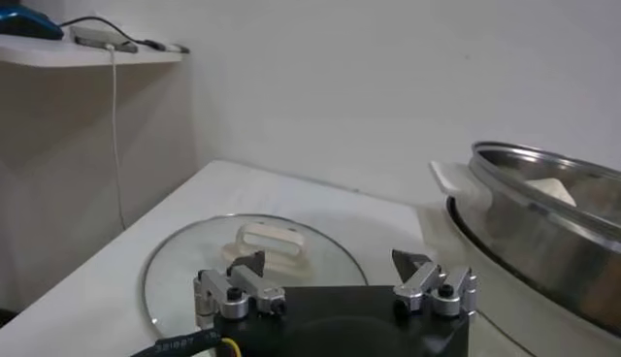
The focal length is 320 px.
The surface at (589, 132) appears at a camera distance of 0.627 metres.
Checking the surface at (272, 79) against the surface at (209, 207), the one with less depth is the surface at (209, 207).
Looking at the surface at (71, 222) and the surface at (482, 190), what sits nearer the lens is the surface at (482, 190).
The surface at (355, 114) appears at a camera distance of 0.664 metres.
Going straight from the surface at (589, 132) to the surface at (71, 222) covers 1.223 metres.
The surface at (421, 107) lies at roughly 0.644 metres from the camera.
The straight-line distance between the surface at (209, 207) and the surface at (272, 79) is 0.295 metres.
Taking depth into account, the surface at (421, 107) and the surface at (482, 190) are 0.393 metres apart.
